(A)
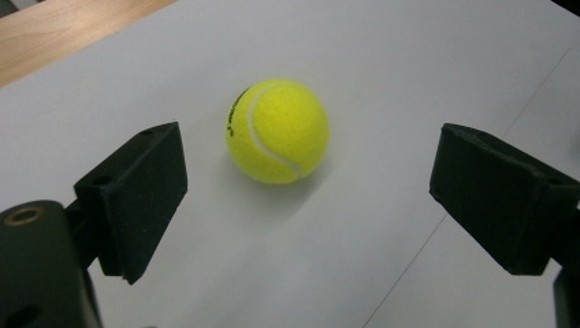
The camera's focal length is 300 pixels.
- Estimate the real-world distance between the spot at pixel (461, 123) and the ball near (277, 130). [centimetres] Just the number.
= 18.3
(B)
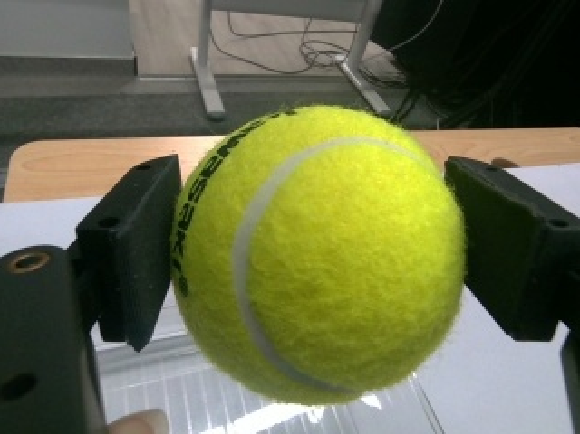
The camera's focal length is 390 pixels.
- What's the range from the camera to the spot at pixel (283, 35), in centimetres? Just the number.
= 225.8
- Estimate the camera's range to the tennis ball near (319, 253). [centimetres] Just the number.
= 6.0
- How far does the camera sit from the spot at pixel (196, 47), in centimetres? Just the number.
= 184.3
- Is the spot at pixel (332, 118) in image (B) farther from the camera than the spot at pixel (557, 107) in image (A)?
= No.
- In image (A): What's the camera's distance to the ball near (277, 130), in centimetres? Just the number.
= 16.3
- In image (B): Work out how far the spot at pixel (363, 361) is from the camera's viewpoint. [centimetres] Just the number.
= 6.4
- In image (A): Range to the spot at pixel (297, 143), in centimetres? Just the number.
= 16.7
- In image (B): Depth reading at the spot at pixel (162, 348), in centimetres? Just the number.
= 23.4
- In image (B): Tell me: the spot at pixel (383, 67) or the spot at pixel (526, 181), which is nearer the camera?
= spot at pixel (526, 181)
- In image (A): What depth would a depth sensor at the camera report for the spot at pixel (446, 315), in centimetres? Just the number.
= 19.0
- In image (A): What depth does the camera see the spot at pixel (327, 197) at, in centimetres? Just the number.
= 21.4
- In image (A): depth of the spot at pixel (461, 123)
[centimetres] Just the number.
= 25.7
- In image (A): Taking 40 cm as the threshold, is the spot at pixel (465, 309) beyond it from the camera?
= No.
